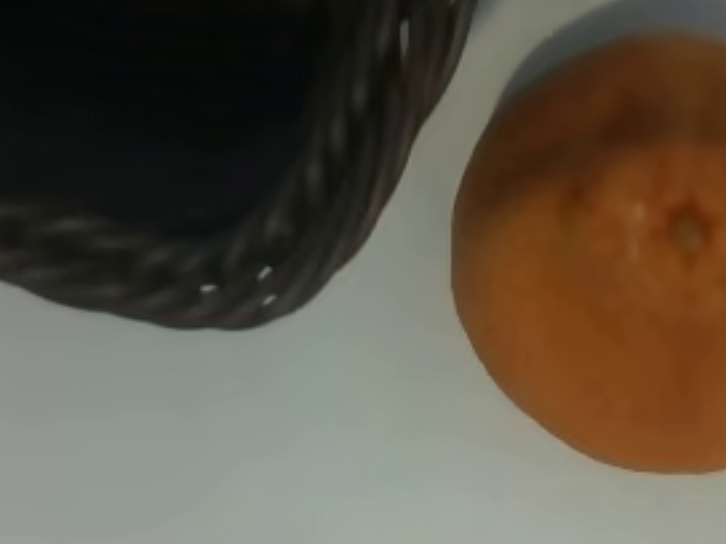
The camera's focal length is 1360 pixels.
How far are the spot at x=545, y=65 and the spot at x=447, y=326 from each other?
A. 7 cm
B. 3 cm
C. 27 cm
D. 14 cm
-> A.
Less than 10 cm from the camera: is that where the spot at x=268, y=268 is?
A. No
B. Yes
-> A.
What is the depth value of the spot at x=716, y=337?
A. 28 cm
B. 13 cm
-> A.
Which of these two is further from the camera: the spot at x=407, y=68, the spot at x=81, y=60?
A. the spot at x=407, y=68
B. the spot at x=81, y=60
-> B.
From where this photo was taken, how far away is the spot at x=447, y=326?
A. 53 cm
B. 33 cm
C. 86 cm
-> B.
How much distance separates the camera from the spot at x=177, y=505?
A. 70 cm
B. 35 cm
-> B.
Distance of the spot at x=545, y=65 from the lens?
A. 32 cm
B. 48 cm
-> A.
